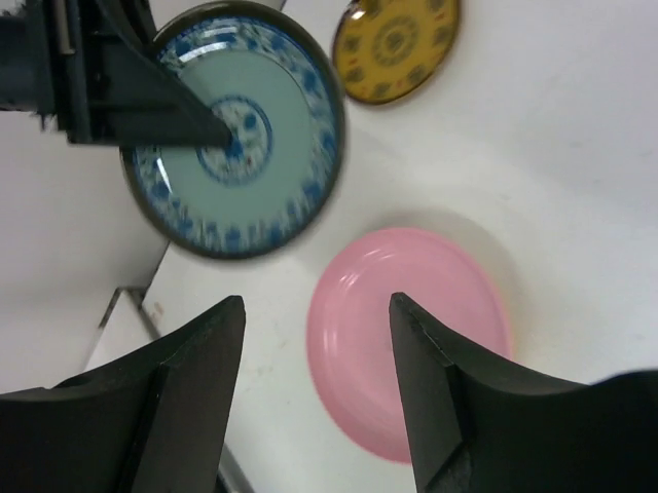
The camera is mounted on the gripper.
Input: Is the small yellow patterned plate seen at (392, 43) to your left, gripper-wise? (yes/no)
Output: No.
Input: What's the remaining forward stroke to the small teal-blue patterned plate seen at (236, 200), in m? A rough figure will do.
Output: 0.10m.
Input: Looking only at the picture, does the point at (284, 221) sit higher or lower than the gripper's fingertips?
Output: Higher.
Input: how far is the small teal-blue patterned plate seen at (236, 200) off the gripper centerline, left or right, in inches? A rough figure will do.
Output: 2in left.
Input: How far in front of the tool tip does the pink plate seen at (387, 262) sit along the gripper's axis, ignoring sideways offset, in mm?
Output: 154mm.
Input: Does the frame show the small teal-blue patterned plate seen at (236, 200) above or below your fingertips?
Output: Above.
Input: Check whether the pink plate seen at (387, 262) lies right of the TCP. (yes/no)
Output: Yes.
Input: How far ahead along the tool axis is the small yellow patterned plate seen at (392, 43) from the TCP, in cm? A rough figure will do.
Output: 36cm.
